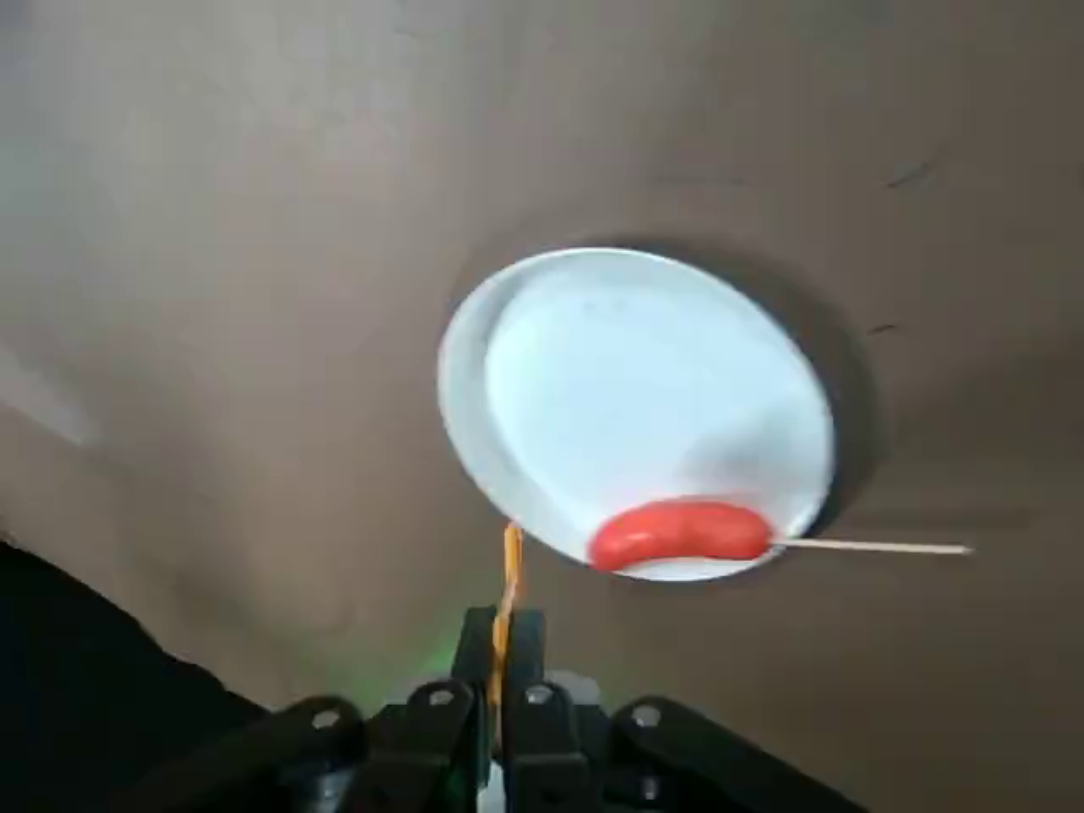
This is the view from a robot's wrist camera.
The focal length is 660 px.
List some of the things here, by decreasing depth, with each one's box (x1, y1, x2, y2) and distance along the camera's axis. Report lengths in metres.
red sausage: [588, 500, 774, 571], 0.314 m
white plate: [439, 247, 833, 581], 0.313 m

